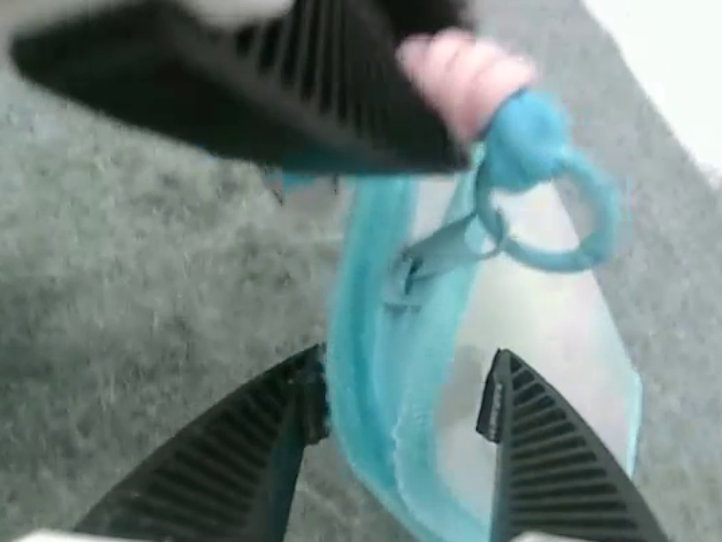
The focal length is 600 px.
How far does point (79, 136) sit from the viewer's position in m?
0.24

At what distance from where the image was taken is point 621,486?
0.294ft

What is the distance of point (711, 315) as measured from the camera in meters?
0.35

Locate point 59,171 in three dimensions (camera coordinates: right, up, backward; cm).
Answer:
(-11.3, 3.7, -23.1)

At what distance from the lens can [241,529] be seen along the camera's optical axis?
0.268ft

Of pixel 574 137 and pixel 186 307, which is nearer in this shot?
pixel 186 307

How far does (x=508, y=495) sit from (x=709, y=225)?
37.1 cm

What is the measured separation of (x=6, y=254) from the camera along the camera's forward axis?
0.21 meters

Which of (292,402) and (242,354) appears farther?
(242,354)

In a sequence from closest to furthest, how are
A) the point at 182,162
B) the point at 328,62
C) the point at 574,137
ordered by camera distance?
the point at 328,62, the point at 182,162, the point at 574,137

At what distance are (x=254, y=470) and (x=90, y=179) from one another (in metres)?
0.18

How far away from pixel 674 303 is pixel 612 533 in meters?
0.30

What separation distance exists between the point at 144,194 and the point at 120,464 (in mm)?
101

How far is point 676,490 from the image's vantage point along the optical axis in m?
0.28

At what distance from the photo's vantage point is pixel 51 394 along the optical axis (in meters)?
0.20

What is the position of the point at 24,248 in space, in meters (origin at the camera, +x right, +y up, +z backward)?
(-0.117, 0.008, -0.215)

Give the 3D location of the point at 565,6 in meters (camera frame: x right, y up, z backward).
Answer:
(0.149, 0.193, -0.434)

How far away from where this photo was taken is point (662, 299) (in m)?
0.34

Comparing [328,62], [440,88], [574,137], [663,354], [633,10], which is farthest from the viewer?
[633,10]

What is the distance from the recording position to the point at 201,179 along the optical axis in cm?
25.3

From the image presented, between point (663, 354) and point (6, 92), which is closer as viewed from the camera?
point (6, 92)

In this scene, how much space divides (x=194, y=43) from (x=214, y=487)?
0.204ft

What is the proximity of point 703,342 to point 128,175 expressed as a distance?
312 millimetres
